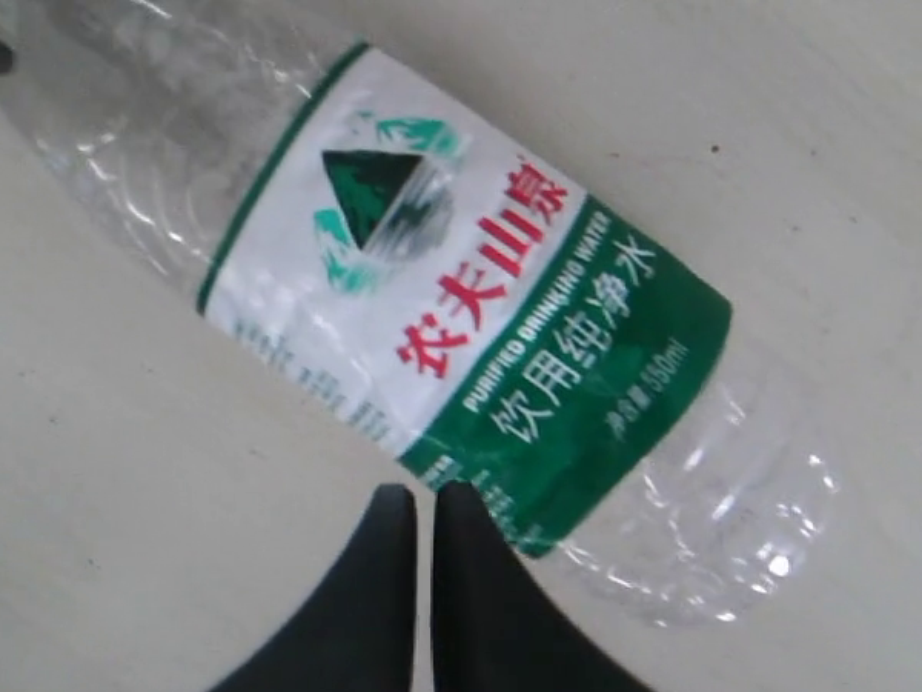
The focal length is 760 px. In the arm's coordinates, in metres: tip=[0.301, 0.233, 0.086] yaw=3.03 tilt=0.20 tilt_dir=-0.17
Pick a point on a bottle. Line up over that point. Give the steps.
Bottle: at (478, 306)
Going straight down, the gripper lands at: (463, 425)
Error right in the picture ≈ 0.001 m
Error up in the picture ≈ 0.026 m
Picture right, in the arm's axes = (cos(yaw), sin(yaw)) = (cos(3.03), sin(3.03)) = (-0.994, 0.111)
Picture up, in the arm's axes = (-sin(yaw), cos(yaw)) = (-0.111, -0.994)
Move = error right * picture right + error up * picture up = 0.001 * (-0.994, 0.111) + 0.026 * (-0.111, -0.994) = (-0.004, -0.026) m
Goal = tip + move = (0.301, 0.233) + (-0.004, -0.026) = (0.297, 0.207) m
Length of the move = sqrt((-0.004)^2 + (-0.026)^2) = 0.026 m
Already lined up (within 0.02 m)? 0.026 >= 0.02, so no
